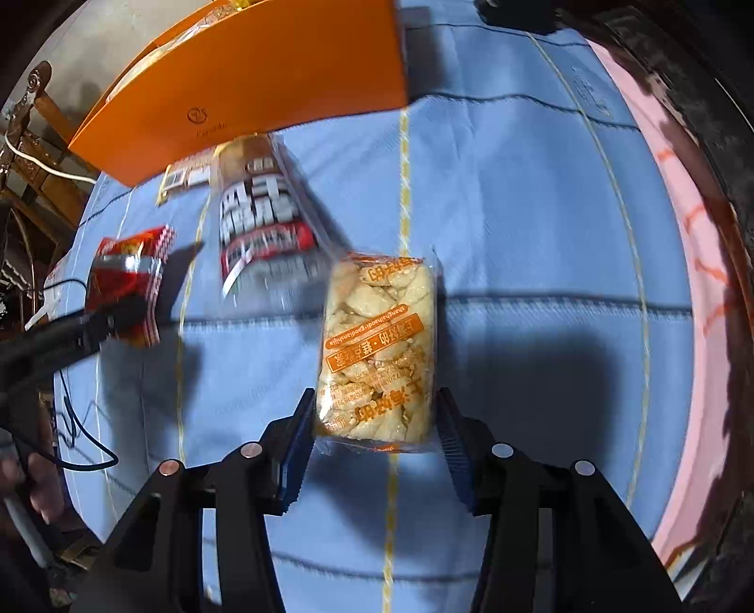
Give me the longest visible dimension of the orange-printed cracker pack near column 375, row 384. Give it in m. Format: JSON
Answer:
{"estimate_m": 0.078}
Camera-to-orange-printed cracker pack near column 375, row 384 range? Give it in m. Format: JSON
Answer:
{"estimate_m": 0.107}
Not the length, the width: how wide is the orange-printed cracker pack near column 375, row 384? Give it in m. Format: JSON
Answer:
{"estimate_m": 0.044}
